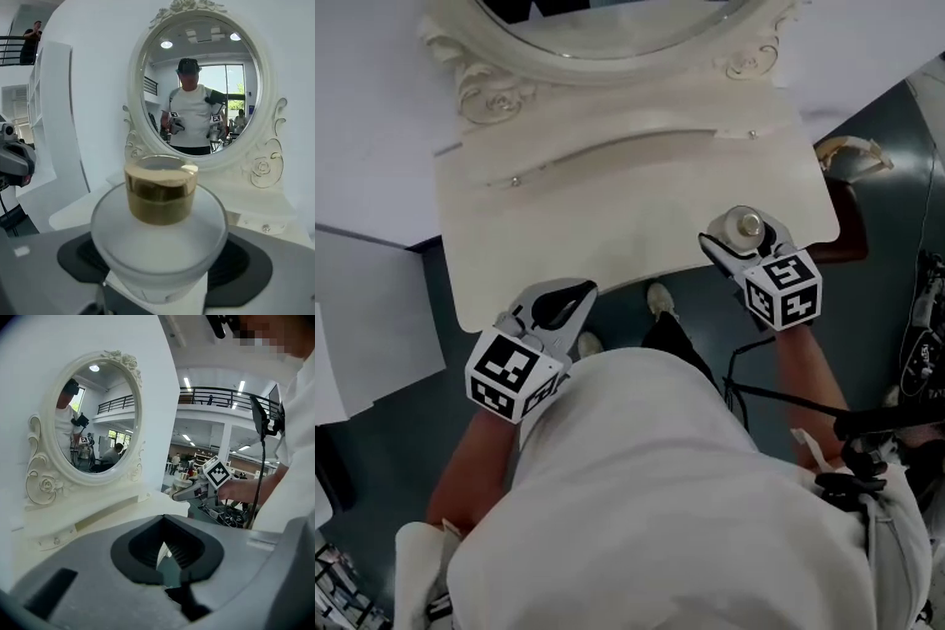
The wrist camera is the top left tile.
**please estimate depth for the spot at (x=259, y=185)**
I'd say 31.5 cm.

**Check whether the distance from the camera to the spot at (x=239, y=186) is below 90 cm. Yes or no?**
Yes.

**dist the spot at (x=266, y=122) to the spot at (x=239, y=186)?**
roughly 23.6 cm

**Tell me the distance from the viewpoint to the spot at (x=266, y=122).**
It's about 27.1 cm away.

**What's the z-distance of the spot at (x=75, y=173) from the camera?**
It's 94.8 cm away.

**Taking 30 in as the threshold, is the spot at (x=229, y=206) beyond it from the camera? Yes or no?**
No.

